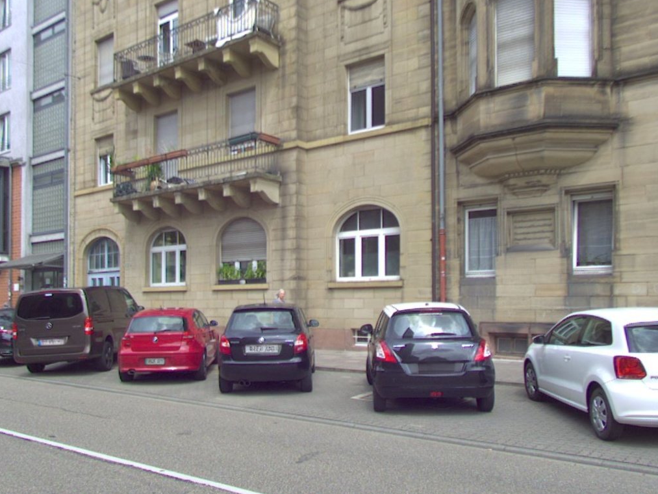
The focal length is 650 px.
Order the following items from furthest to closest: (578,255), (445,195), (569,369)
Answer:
(445,195), (578,255), (569,369)

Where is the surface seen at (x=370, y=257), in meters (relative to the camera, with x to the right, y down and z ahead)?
(1.05, 0.26, 17.20)

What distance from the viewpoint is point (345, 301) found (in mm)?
16744

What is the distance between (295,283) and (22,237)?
15.2m

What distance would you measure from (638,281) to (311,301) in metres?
7.71

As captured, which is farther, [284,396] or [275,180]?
[275,180]

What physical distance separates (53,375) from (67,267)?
11185mm

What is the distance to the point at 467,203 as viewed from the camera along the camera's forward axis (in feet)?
49.9

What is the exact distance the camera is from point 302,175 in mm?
17597

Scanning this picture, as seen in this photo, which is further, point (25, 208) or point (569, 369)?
point (25, 208)

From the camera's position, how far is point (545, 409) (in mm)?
9504

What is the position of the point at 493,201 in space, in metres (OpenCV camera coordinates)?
(3.58, -0.95, 14.88)

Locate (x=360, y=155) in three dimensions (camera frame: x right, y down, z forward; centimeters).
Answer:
(77, -224, 1676)

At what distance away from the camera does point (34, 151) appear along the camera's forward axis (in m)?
26.9

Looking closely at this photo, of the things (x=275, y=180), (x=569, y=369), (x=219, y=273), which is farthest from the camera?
(x=219, y=273)

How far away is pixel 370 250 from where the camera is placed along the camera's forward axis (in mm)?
17230

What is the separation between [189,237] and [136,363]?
8.30 meters

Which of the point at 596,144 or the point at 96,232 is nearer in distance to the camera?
the point at 596,144

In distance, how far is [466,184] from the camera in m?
15.1

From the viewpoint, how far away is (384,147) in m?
16.4

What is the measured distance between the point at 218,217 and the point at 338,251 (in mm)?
4025

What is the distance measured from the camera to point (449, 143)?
15.4 m

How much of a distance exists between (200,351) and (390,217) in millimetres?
6769
